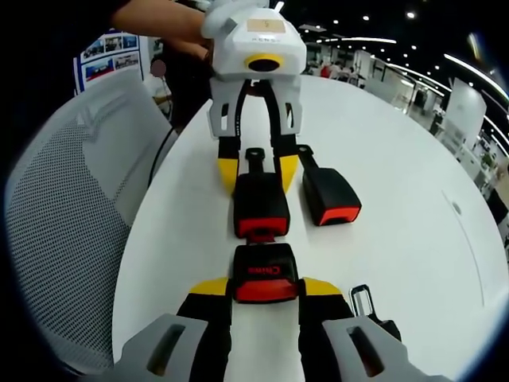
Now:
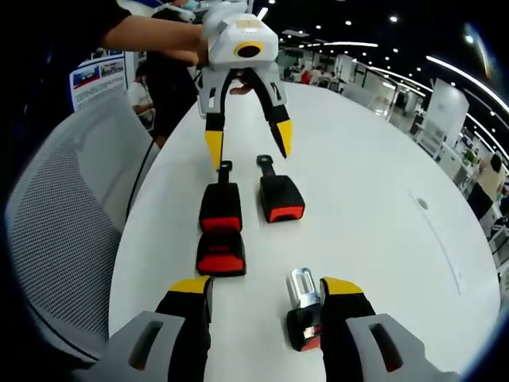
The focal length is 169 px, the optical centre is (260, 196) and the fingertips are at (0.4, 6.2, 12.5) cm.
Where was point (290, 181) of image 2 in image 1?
[339, 174]
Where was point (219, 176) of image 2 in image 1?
[249, 165]
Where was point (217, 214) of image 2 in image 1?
[258, 214]
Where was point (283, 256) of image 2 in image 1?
[337, 267]
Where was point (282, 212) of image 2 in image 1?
[336, 214]
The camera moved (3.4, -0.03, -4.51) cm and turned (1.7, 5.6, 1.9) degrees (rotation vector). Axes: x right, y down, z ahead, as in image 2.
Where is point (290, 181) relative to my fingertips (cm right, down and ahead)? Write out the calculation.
In image 1: (339, 174)
Lens distortion: too large to triangulate
Depth by eye ≈ 24.5 cm
Right of the camera = (x − centre x) × depth / focal length = (290 − 260) × 24.5 / 169 = 4.3 cm
Down from the camera = (y − centre y) × depth / focal length = (181 − 196) × 24.5 / 169 = -2.2 cm
Offset = (right, down, depth) − fingertips = (4.3, -2.2, 24.5) − (0.4, 6.2, 12.5) = (3.9, -8.4, 12.0) cm
If I closed now, would that point be between the fingertips? no
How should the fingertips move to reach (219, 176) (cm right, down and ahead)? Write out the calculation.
In image 1: (249, 165)
Lens distortion: too large to triangulate
Depth by eye ≈ 27.5 cm
Right of the camera ≈ -6.9 cm
Down from the camera ≈ -3.4 cm
Offset = (right, down, depth) − fingertips = (-6.9, -3.4, 27.5) − (0.4, 6.2, 12.5) = (-7.3, -9.6, 15.0) cm
If I closed now, would that point be between the fingertips? no
